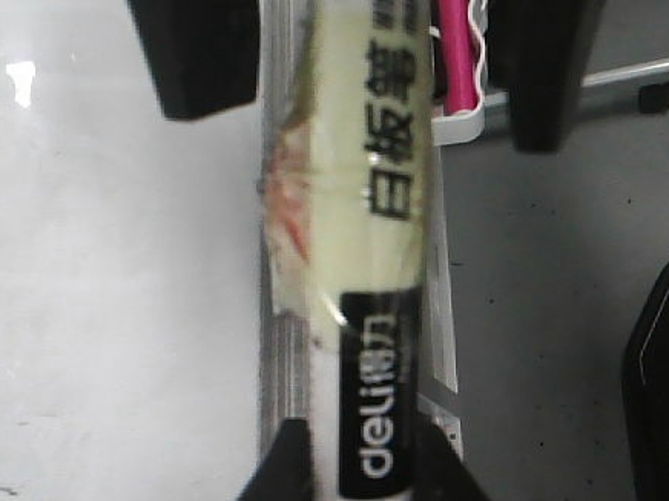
> I want to know how far the point at (606,337) is from the point at (663,187). Give it in cm. Leave out the unit.
22.7
> Could you estimate how far the point at (477,160) is from the camera? Give it in cm. Leave out the unit.
113.6
> How far back from the lens is the point at (663,187)? Give it in cm. Leave out the unit.
102.9
> checking depth order, the point at (553,464) or the point at (427,66) nearer the camera?
point at (427,66)
> Need to know the nearer one: the point at (106,409) or the point at (606,337).
point at (106,409)
> What's the distance to the point at (17,495) from the camera position? Give it in cm. Leave out the unit.
15.9
> What distance separates the point at (427,66) from the point at (17,495)? Give it in cm. Leave out the unit.
12.8
